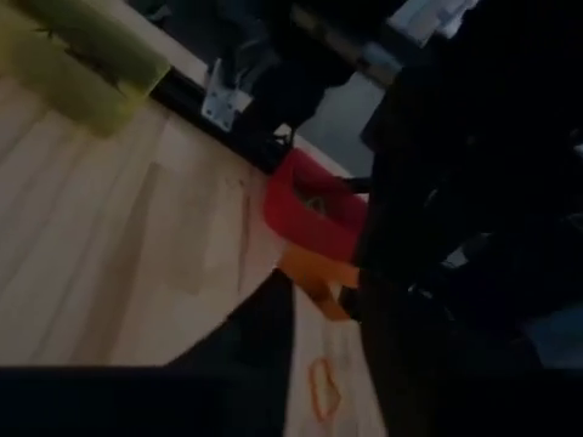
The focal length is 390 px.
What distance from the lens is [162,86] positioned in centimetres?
53.8

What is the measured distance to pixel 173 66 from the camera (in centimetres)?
58.5

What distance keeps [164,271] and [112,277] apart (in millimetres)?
53

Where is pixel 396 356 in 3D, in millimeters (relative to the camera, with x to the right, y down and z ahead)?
(21, 27, 77)

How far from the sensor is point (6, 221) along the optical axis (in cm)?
31.3

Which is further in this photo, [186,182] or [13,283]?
[186,182]

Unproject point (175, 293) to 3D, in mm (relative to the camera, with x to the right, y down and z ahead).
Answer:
(-113, 73, 384)

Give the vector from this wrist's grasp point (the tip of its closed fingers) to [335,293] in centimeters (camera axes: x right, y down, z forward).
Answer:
(0.3, 0.4, 1.8)

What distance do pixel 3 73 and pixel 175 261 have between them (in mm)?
252

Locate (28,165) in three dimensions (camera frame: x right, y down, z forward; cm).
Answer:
(-23.6, -4.7, 35.3)

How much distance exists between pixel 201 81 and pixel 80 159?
0.296m

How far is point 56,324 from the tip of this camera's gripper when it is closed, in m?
0.272

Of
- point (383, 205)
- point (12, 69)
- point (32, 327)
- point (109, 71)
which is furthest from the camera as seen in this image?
point (109, 71)

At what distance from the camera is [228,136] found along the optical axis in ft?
1.912

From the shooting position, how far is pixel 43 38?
14.42 inches

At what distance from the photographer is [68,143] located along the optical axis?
15.62 inches

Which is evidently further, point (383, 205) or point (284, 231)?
point (284, 231)

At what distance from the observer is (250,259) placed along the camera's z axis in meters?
0.490

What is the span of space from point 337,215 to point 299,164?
0.346 ft

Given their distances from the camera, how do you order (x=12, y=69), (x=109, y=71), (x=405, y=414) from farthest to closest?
1. (x=109, y=71)
2. (x=12, y=69)
3. (x=405, y=414)

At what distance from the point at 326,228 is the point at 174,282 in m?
0.233

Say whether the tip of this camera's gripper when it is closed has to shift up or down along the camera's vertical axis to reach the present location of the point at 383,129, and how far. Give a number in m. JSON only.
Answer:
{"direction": "up", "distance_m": 0.054}

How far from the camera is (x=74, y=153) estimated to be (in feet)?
1.299

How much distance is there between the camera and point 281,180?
57.4cm

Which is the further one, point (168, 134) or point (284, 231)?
point (284, 231)

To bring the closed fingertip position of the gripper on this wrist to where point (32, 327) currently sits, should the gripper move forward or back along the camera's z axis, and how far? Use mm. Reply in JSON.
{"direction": "forward", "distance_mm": 174}

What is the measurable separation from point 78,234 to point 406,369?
34.9 cm
